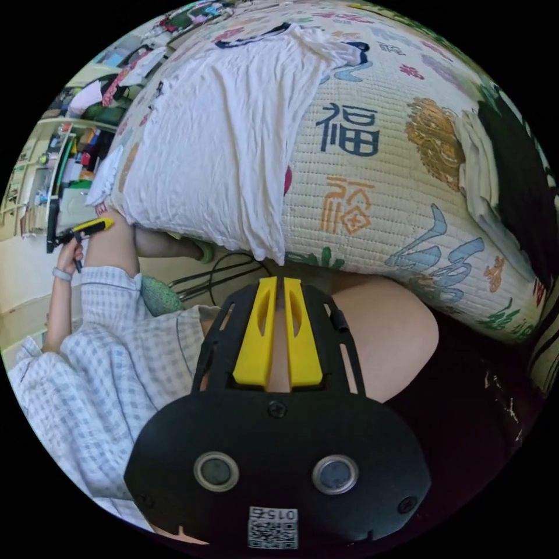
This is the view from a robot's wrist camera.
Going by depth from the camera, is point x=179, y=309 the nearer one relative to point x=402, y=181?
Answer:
no
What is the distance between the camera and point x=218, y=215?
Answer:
7.3 inches
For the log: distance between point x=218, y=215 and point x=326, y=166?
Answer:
5.4 inches
